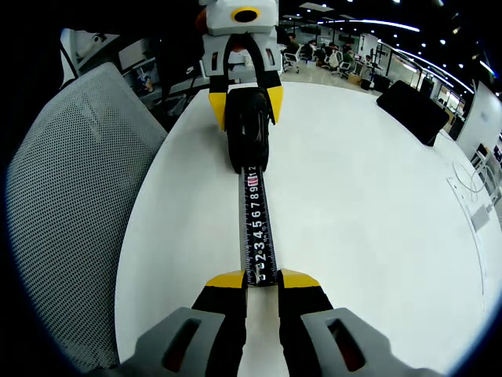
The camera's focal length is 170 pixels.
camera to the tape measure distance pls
approximately 5.3in

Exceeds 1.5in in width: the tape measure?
nope

